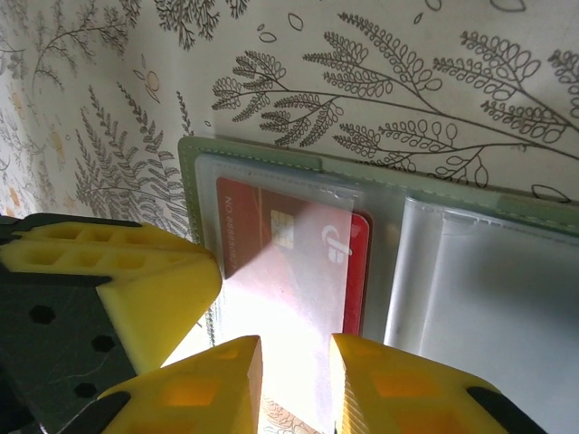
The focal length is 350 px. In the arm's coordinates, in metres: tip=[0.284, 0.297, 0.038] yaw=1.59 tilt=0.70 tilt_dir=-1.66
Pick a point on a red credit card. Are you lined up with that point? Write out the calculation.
Red credit card: pixel (298, 244)
Spot straight below the gripper: (335, 316)
Offset right in the image ≈ -0.014 m
Offset up in the image ≈ 0.021 m
Image right, in the arm's axes = (cos(yaw), sin(yaw)) = (cos(1.59), sin(1.59)) = (-0.019, 1.000)
Image up, in the arm's axes = (-sin(yaw), cos(yaw)) = (-1.000, -0.019)
Move = offset right · image right + offset up · image up = -0.014 · (-0.019, 1.000) + 0.021 · (-1.000, -0.019) = (-0.021, -0.014) m
Target = tip + move = (0.284, 0.297) + (-0.021, -0.014) = (0.263, 0.283) m
Length of the move = √((-0.021)² + (-0.014)²) = 0.025 m
Lined up (within 0.02 m)? 0.025 ≥ 0.02, so no
